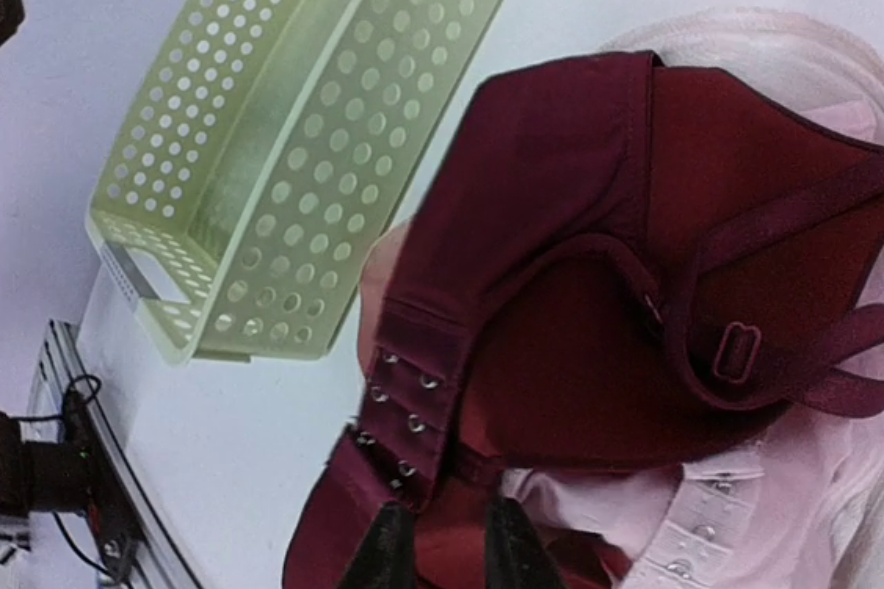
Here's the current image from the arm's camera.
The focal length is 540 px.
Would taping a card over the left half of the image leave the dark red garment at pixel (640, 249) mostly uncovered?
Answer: yes
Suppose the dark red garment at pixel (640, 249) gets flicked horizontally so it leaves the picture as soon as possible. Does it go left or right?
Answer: right
